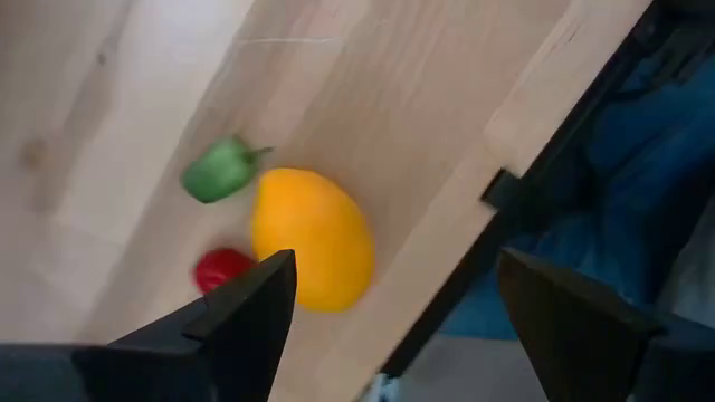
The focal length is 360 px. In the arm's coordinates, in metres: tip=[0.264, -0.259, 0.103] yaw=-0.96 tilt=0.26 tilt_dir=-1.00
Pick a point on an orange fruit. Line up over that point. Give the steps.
Orange fruit: at (311, 237)
Where the gripper would land: (349, 201)
Offset right in the image ≈ -0.020 m
Offset up in the image ≈ -0.009 m
Image right, in the arm's axes = (cos(yaw), sin(yaw)) = (cos(-0.96), sin(-0.96)) = (0.574, -0.819)
Image up, in the arm's axes = (-sin(yaw), cos(yaw)) = (0.819, 0.574)
Move = offset right · image right + offset up · image up = -0.020 · (0.574, -0.819) + (-0.009) · (0.819, 0.574) = (-0.019, 0.011) m
Goal = tip + move = (0.264, -0.259) + (-0.019, 0.011) = (0.245, -0.248) m
Distance to move = √((-0.019)² + 0.011²) = 0.022 m
Already lined up (within 0.02 m)? 0.022 ≥ 0.02, so no
